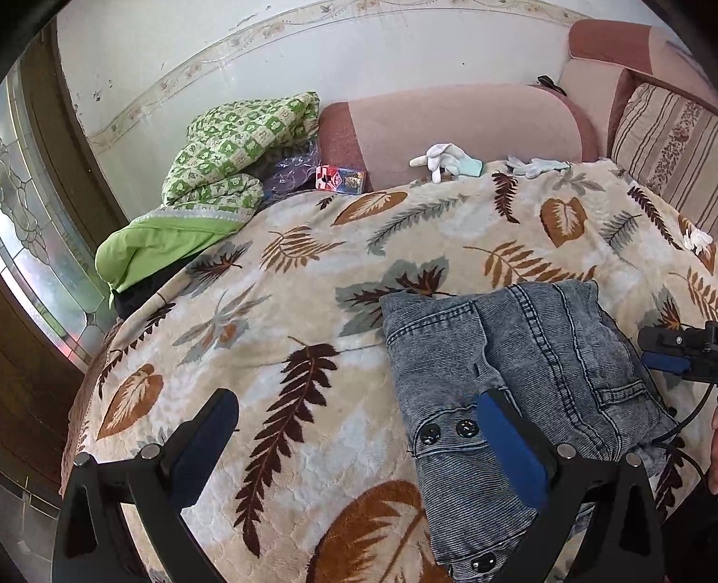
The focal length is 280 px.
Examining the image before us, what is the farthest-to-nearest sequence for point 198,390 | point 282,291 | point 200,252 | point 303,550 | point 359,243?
point 200,252 > point 359,243 > point 282,291 > point 198,390 > point 303,550

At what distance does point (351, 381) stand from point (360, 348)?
0.04 metres

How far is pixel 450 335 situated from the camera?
211 mm

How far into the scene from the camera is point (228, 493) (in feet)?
0.59

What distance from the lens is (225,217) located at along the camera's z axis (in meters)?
0.52

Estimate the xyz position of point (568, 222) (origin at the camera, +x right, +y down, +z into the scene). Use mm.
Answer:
(345, -121, 363)

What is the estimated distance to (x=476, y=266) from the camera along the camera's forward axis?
336 mm

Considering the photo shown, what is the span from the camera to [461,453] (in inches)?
5.43

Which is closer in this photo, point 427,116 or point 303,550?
point 303,550

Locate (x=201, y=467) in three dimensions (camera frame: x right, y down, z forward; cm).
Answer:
(-5.1, 5.6, 6.8)

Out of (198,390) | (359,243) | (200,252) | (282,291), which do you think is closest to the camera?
(198,390)

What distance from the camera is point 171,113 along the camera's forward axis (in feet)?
2.23

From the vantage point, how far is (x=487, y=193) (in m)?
0.47

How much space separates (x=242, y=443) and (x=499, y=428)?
8.99 inches

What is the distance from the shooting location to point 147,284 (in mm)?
460

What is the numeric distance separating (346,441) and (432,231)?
322 millimetres

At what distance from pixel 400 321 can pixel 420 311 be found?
0.72 inches

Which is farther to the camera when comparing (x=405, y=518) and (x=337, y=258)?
(x=337, y=258)

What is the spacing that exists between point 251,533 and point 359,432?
13.1cm

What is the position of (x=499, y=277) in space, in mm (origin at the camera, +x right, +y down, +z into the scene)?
(169, -18, 313)

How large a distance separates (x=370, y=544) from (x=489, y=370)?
153 mm

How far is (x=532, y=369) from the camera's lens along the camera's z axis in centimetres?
16.2

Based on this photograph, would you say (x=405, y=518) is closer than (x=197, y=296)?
Yes
